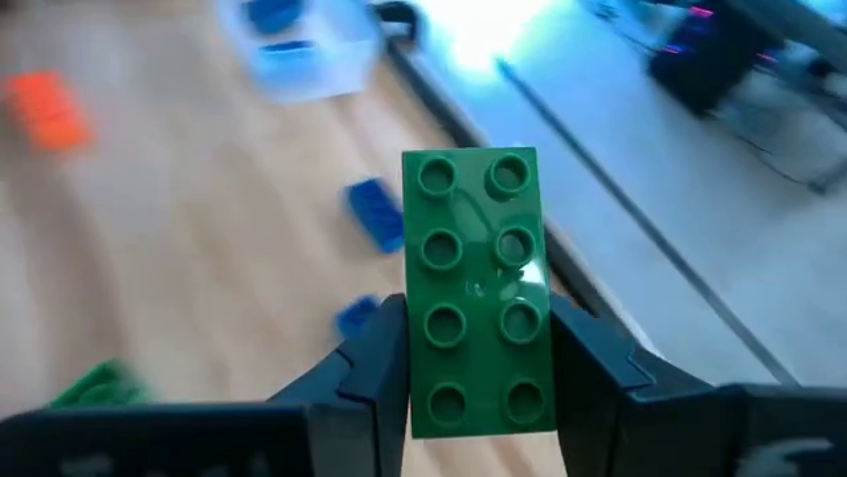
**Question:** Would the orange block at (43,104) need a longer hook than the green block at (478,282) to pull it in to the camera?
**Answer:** yes

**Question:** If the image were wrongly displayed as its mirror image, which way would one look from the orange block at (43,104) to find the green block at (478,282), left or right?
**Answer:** left

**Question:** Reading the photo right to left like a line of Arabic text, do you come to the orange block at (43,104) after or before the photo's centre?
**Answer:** after

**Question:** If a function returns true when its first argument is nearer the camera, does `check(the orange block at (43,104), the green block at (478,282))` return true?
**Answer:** no

